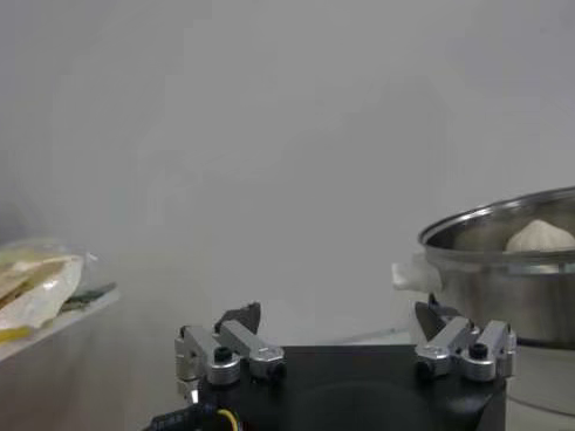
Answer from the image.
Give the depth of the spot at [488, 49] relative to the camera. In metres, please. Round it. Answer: 0.62 m.
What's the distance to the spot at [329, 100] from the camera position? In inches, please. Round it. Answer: I'd estimate 26 in.
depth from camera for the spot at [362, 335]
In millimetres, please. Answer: Roughly 718 mm.
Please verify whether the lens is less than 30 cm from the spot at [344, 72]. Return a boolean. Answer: False
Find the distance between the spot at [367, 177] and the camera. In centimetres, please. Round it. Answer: 68 cm or so.
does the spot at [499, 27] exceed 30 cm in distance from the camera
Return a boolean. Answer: True
